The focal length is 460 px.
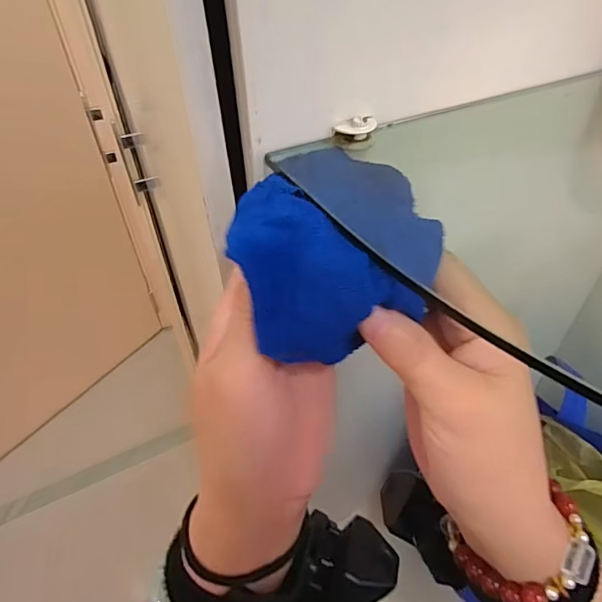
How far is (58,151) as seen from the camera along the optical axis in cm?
185.5

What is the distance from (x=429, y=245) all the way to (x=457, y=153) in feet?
0.76

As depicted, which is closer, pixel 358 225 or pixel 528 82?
pixel 358 225

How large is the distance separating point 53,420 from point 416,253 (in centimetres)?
196.9

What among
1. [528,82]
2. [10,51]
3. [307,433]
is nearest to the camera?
[307,433]

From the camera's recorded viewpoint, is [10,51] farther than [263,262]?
Yes

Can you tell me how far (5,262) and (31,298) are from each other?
0.17 m

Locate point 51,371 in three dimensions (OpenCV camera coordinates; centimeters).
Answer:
(-90.8, 24.0, 186.6)

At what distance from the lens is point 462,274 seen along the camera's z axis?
19.4 centimetres

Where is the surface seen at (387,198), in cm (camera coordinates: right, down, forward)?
(4.1, -4.8, 20.5)

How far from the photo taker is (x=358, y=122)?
0.23 meters

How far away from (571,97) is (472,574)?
0.33 meters

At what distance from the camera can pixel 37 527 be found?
5.002ft

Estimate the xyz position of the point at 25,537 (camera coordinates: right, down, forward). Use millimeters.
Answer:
(-768, 654, 1509)

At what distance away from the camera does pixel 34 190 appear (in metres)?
1.80

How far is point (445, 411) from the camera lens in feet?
0.60

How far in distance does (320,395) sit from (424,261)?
0.09 metres

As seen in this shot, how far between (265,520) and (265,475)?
3.1 centimetres

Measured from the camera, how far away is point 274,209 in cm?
20.0

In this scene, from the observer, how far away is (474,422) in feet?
0.59

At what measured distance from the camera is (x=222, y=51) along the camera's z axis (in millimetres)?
208

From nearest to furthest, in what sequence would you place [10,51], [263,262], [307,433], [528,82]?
[263,262] < [307,433] < [528,82] < [10,51]

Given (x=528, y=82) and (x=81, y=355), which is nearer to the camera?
(x=528, y=82)
